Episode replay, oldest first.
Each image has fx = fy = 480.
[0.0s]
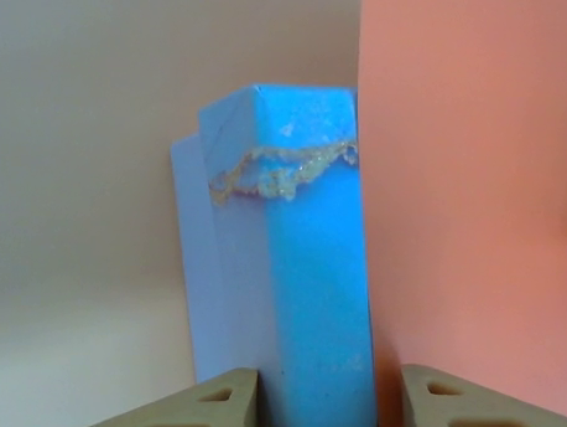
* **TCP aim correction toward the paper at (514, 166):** right by 4.0 cm / up by 3.6 cm
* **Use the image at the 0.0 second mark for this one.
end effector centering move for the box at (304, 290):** left by 0.4 cm / up by 2.8 cm
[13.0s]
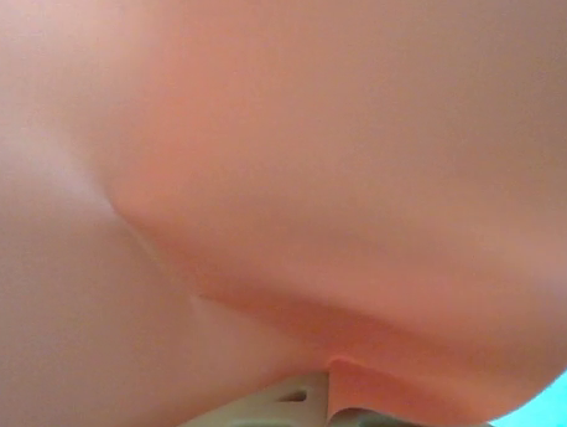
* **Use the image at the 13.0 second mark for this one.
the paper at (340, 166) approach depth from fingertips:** 0.8 cm
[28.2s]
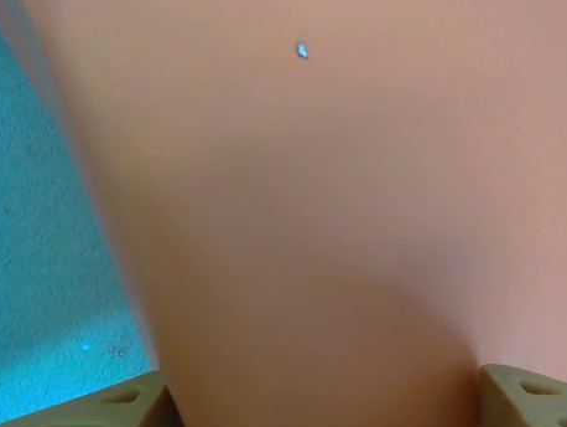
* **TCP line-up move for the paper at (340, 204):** right by 0.2 cm / up by 3.6 cm
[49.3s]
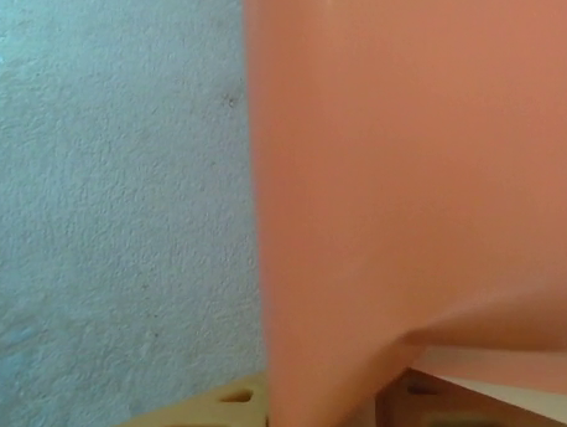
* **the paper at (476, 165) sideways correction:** right by 3.4 cm
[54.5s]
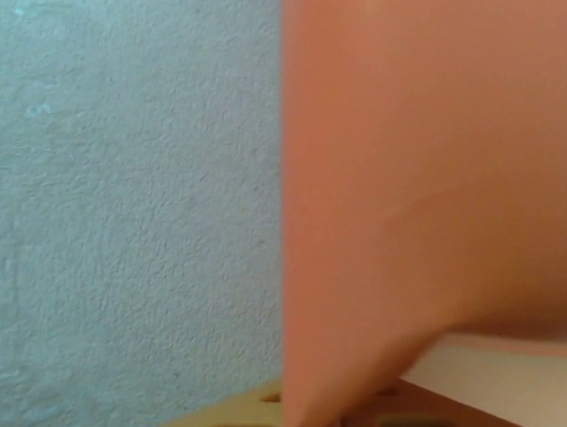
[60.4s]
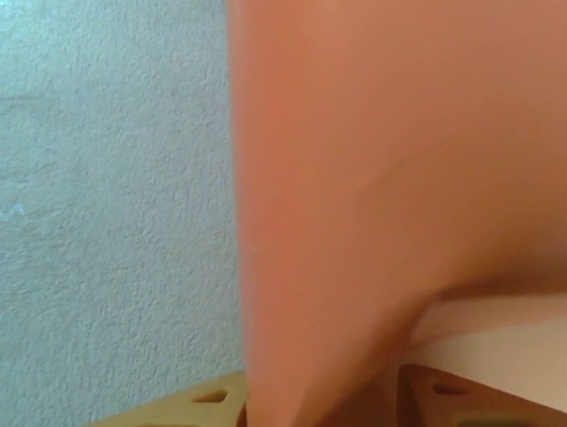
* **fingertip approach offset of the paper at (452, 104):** 3.7 cm
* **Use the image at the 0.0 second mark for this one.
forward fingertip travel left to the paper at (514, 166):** 2.7 cm
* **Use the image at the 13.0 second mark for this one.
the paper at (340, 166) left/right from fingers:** right by 0.2 cm
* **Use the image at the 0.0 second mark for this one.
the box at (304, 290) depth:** 7.5 cm
